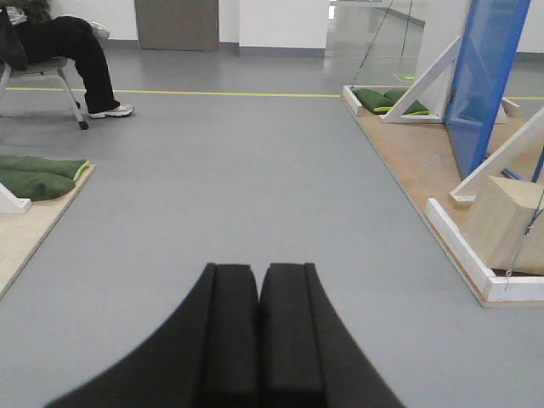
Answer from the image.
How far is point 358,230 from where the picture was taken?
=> Approx. 1.72 metres
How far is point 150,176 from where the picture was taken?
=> Approx. 2.11 metres
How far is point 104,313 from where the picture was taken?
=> Approx. 1.30 metres
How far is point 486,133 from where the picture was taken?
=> Approx. 1.88 metres
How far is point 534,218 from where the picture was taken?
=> Approx. 1.29 metres
